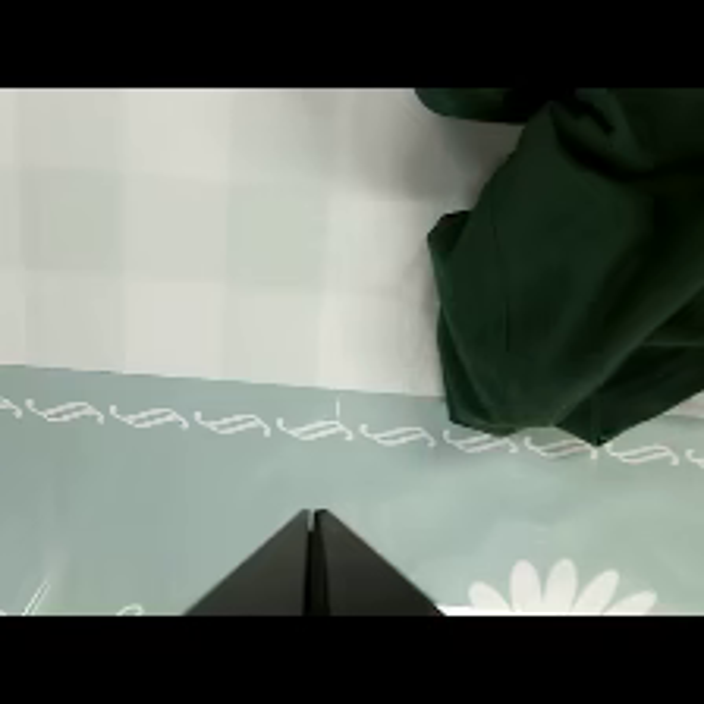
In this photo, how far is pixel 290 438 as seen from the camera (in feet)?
1.06

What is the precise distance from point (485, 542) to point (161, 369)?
172 mm

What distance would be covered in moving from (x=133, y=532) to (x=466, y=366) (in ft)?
0.56

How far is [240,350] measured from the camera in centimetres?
31.2

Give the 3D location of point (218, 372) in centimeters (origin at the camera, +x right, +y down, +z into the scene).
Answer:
(-3.8, -0.8, 31.5)

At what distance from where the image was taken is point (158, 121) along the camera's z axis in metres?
0.28

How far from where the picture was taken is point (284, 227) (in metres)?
0.29

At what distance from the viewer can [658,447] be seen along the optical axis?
328 mm

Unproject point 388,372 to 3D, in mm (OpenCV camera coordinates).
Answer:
(36, -8, 315)

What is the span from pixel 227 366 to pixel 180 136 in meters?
0.10

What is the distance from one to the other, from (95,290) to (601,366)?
20.2 cm

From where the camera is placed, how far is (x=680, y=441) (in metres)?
0.33

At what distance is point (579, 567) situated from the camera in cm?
34.7

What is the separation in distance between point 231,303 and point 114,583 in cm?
15.0

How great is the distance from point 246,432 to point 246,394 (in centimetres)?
1.8

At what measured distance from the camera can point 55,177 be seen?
28.7 cm

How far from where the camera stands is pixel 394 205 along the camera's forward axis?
0.29 meters

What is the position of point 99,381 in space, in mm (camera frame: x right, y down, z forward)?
(-91, -4, 315)
